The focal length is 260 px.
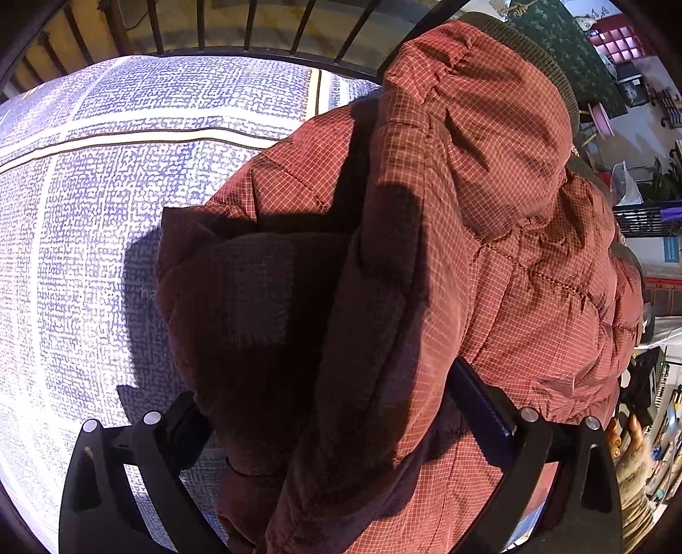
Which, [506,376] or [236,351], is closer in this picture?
[236,351]

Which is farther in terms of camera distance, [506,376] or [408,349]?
[506,376]

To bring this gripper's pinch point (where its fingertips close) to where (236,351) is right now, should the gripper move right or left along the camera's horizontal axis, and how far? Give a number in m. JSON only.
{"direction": "left", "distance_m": 0.031}

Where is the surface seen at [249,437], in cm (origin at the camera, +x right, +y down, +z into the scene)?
(-3.1, 5.1, 7.2)

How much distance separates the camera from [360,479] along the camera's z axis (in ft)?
0.201

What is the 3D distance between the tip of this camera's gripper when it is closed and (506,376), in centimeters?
10.4

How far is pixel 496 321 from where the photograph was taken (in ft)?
0.437

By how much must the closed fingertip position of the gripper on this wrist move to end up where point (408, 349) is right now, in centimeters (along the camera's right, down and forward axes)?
(1.7, -1.8, -6.5)

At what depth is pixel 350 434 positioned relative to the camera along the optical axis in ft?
0.208

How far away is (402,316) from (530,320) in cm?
12.2

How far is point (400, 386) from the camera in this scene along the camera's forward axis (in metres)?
0.065

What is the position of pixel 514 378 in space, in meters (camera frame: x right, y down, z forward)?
(0.109, 0.059, 0.132)

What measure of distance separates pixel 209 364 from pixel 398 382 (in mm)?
54

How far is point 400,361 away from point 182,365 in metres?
0.064

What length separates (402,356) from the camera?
65 millimetres

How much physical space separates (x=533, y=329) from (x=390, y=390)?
0.421 feet

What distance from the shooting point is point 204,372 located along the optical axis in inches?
2.63

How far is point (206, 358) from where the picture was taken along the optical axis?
0.067 meters

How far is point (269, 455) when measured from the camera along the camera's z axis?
0.243ft

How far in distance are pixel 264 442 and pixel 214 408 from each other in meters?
0.021

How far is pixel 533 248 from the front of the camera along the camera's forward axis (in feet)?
0.455

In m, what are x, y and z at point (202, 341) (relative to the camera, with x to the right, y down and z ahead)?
(-0.041, 0.017, 0.067)
